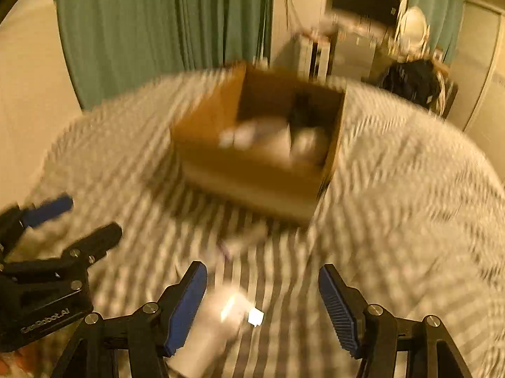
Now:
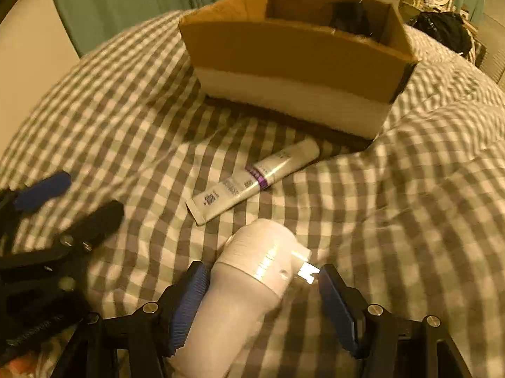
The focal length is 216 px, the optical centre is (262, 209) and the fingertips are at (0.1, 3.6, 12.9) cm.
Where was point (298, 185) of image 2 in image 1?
[250, 260]
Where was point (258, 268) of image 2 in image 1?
[222, 311]
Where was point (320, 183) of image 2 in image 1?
[265, 258]
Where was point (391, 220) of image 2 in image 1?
[312, 284]
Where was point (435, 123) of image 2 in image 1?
[361, 205]
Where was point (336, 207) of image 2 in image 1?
[275, 275]
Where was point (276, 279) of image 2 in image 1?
[231, 320]
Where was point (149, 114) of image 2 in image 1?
[145, 193]
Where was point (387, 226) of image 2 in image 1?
[308, 288]
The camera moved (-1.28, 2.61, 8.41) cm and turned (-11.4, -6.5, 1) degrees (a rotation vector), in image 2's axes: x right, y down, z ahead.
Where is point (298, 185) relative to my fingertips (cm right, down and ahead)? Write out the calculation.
Match in image 1: (250, 260)
Lens distortion: small
With the camera's turn undone = (250, 260) rotated by (11.4, 6.5, -1) degrees = (275, 216)
Parallax in y = 216 - 185 = 31 px
Pixels from centre = 216 - 209 = 7 px
Depth = (focal length * move down - pixels from centre * move ahead) / parallax = (216 * 2.61 - 7 * 8.41) / 31 = (563.76 - 58.87) / 31 = 504.89 / 31 = 16.3 cm
Right of the camera = (x - centre x) * depth / focal length = (298 - 262) * 16.3 / 216 = 2.7 cm
Down from the camera = (y - centre y) * depth / focal length = (185 - 209) * 16.3 / 216 = -1.8 cm
Offset = (right, down, depth) - fingertips = (2.7, -1.8, 16.3) - (0.1, 3.6, 12.9) = (2.6, -5.4, 3.4) cm
Between the fingers? no
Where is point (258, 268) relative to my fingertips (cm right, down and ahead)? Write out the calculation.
Match in image 1: (222, 311)
Lens distortion: too large to triangulate
Depth: about 10.8 cm
Right of the camera = (x - centre x) * depth / focal length = (258 - 262) * 10.8 / 216 = -0.2 cm
Down from the camera = (y - centre y) * depth / focal length = (268 - 209) * 10.8 / 216 = 3.0 cm
Offset = (right, down, depth) - fingertips = (-0.2, 3.0, 10.8) - (0.1, 3.6, 12.9) = (-0.3, -0.6, -2.1) cm
Between the fingers? maybe
